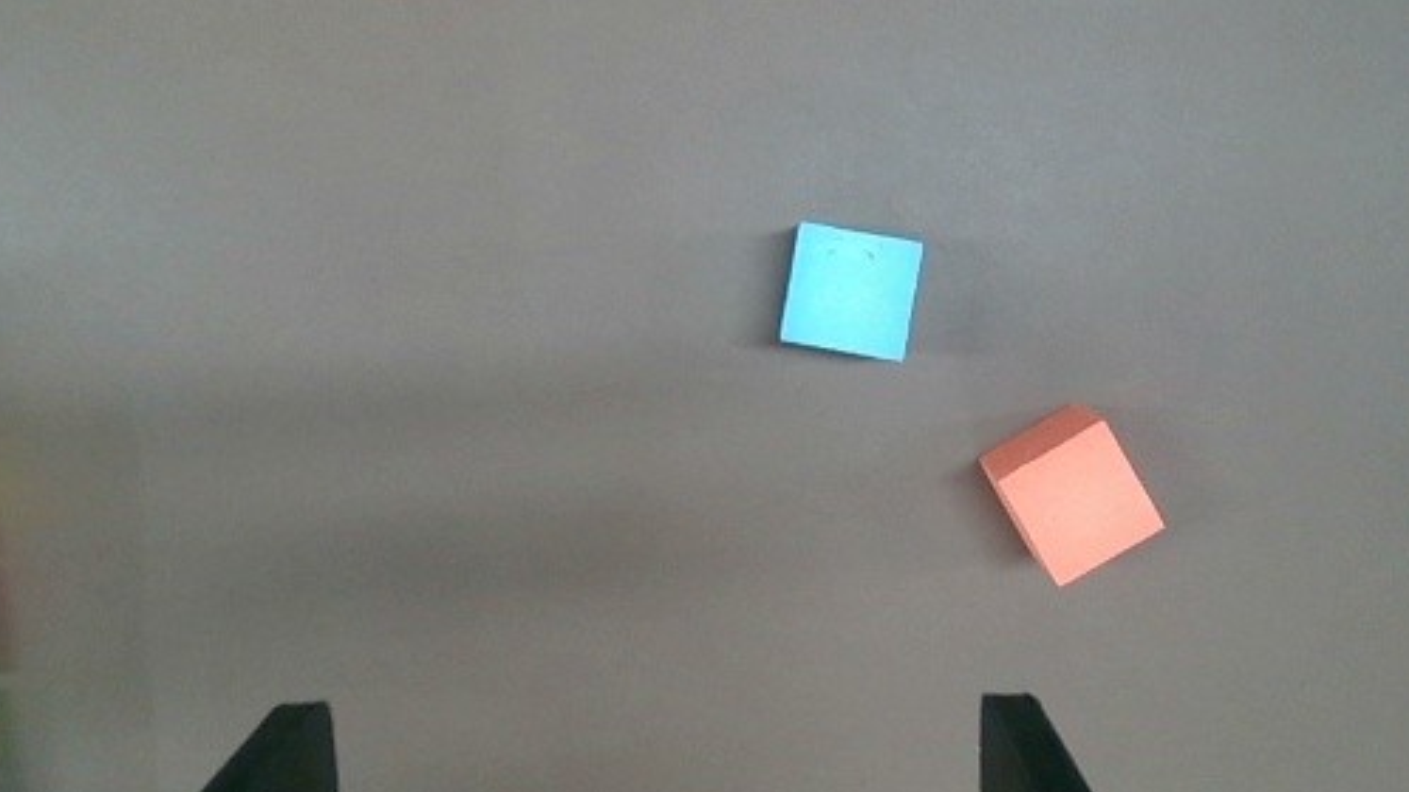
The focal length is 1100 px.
Question: To move the orange cube at [1073, 496] farther from the frame's centre, would a right or left pan of the camera help?
Answer: left

Question: If the light blue block at [853, 284] and the orange cube at [1073, 496] swapped places, on which side of the orange cube at [1073, 496] would the light blue block at [853, 284] then be in the image, right or left?
Answer: right

